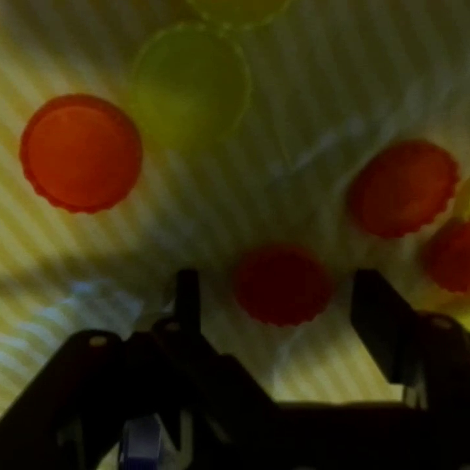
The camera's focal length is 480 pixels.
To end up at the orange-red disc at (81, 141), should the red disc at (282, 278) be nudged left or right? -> left
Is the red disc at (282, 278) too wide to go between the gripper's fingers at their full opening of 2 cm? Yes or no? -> yes
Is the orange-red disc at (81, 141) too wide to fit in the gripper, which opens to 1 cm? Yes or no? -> yes
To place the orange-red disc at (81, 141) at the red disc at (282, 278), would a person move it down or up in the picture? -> down
